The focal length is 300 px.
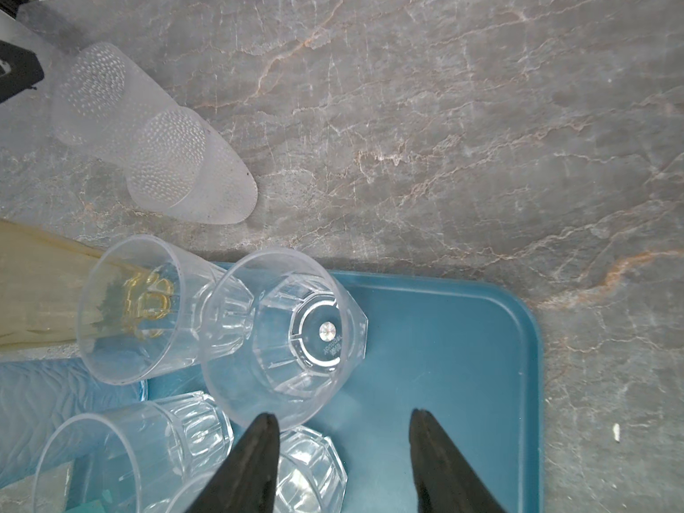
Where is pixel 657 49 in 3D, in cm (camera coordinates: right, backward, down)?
(21.1, -19.9, -12.9)

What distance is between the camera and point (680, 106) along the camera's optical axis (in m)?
0.190

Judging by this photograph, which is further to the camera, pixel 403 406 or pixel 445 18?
pixel 445 18

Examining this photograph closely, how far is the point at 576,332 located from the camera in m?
0.189

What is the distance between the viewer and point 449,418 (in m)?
0.199

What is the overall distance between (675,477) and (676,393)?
1.66 inches

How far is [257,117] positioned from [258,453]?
28.4 cm

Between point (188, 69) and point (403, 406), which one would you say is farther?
point (188, 69)

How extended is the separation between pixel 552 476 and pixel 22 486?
0.493m

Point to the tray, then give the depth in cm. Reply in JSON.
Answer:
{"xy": [455, 360], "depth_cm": 20.3}

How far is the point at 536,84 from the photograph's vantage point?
0.219m

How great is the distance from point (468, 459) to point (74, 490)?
353mm

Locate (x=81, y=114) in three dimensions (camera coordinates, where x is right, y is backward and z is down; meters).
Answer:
(-0.197, -0.226, -0.101)

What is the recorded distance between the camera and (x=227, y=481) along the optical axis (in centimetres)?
6.6

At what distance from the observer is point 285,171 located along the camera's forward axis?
273mm

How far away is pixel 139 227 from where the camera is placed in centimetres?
31.9

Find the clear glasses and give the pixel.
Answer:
(280, 332)

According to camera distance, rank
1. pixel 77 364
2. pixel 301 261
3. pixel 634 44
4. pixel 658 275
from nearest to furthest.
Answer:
pixel 301 261
pixel 658 275
pixel 634 44
pixel 77 364

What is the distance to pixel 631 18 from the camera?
0.206 m
